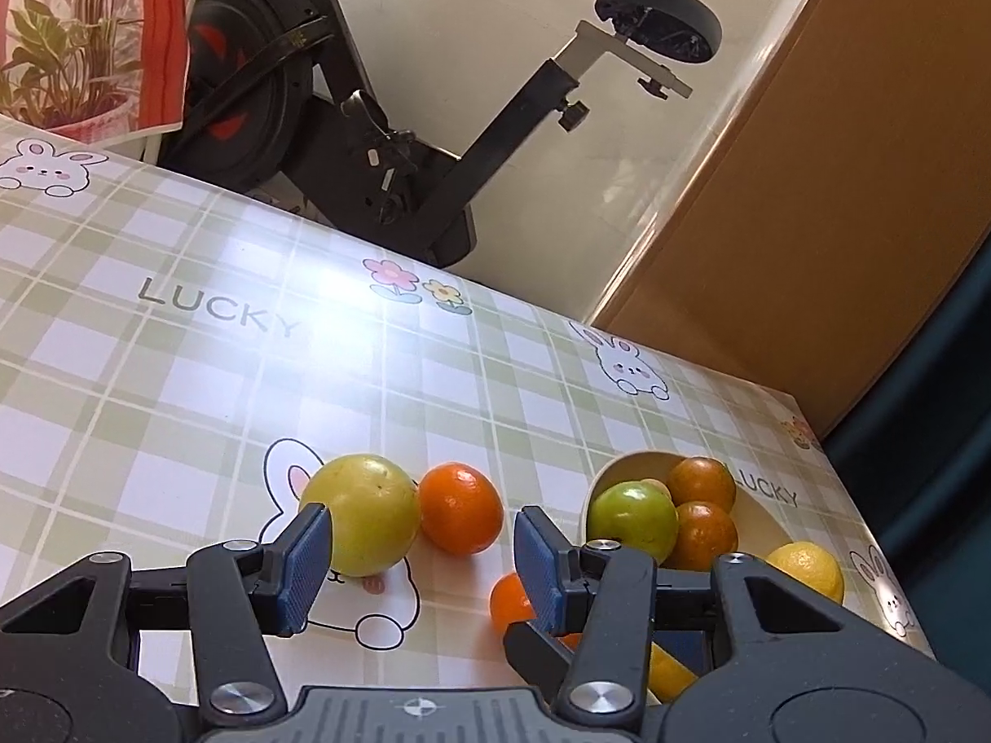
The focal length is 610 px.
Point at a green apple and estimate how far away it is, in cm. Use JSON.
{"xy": [372, 498], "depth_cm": 21.3}
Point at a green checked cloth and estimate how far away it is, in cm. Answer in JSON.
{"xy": [46, 351], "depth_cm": 24.3}
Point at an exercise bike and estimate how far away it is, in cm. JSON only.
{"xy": [268, 20], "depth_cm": 97.0}
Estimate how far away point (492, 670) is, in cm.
22.4
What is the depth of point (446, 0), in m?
1.156
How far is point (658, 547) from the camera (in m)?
0.266
